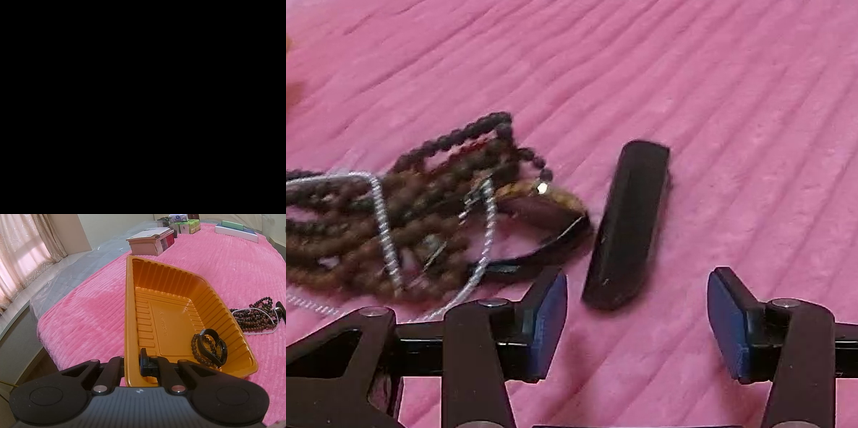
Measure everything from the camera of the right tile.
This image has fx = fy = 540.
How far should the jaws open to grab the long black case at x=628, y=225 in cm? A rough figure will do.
Best guess: 2 cm.

